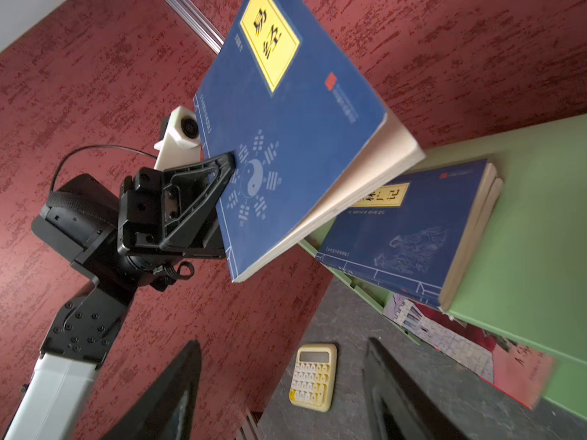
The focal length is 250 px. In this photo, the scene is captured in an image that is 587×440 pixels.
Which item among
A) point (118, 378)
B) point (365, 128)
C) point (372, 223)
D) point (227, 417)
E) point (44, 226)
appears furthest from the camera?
point (227, 417)

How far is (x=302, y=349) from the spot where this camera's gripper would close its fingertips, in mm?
639

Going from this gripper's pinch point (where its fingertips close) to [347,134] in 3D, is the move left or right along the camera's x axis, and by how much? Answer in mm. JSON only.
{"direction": "right", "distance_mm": 28}

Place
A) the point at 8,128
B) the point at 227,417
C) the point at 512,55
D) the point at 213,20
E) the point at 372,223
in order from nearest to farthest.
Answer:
1. the point at 372,223
2. the point at 512,55
3. the point at 8,128
4. the point at 213,20
5. the point at 227,417

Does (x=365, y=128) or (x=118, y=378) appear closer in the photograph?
(x=365, y=128)

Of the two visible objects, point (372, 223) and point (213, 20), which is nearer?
point (372, 223)

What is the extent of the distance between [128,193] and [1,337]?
586mm

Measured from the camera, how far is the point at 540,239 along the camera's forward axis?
0.198 metres

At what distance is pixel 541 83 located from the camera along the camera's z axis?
1.290ft

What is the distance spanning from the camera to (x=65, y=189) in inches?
8.70

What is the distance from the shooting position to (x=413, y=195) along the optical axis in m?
0.285

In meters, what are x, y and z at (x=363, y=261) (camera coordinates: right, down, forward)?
(0.079, 0.044, 0.289)

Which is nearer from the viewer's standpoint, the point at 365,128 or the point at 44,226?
the point at 365,128

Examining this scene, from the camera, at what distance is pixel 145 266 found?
0.229 metres

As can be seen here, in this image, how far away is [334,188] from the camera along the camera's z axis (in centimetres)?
12.4

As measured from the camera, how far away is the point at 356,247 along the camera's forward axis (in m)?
0.312

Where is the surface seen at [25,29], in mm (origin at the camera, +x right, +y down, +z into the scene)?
(-567, -374, 477)

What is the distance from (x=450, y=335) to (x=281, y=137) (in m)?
0.343

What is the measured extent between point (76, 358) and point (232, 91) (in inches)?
11.14

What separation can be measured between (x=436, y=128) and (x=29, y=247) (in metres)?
0.895

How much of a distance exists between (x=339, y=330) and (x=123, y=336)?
52.6cm

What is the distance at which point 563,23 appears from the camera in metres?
0.329

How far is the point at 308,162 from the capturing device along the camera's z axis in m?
0.123

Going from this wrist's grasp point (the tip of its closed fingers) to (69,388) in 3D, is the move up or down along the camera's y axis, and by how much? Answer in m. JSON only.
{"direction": "down", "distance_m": 0.109}

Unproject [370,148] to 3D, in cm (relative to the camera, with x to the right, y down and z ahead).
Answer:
(3.6, -3.1, 11.8)

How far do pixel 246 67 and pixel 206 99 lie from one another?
0.204ft

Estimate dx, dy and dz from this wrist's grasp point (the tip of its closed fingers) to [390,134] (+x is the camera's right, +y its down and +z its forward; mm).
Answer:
(49, -85, 17)
